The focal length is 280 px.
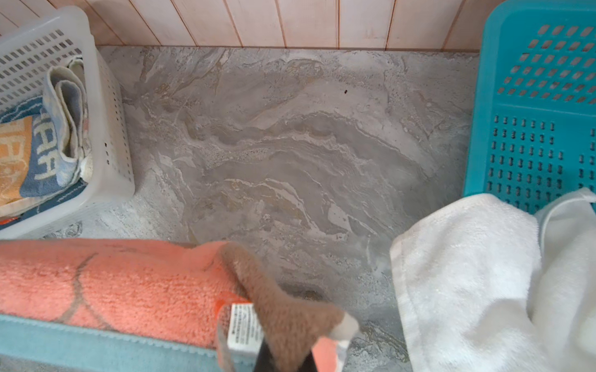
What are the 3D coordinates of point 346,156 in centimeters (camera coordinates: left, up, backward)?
(-5.9, 3.5, -34.7)

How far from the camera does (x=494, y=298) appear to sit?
0.207m

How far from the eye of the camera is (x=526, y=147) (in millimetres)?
315

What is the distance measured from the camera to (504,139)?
0.321 m

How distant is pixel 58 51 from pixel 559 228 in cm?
61.5

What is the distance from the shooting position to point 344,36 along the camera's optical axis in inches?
14.91

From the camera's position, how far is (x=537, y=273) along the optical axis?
24.1cm

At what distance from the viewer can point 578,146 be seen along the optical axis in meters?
0.308

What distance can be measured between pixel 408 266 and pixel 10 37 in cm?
54.0

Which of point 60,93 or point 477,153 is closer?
point 477,153

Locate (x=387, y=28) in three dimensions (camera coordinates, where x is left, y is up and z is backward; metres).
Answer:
(-0.112, 0.187, -0.357)

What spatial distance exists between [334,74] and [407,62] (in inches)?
3.67

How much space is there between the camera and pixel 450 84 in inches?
13.73

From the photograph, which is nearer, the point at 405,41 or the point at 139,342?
the point at 139,342

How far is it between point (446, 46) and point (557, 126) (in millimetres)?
151

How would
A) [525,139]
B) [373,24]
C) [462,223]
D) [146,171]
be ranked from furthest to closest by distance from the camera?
[146,171] > [373,24] > [525,139] > [462,223]

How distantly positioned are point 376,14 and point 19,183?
50.5cm

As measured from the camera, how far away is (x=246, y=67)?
1.315 ft

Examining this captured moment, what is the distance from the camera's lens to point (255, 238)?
1.116 feet

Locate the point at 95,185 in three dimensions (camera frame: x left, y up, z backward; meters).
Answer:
(0.206, 0.000, -0.271)

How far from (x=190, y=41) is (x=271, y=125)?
19.7 centimetres

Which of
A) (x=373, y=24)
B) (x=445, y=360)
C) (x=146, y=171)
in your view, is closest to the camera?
(x=445, y=360)
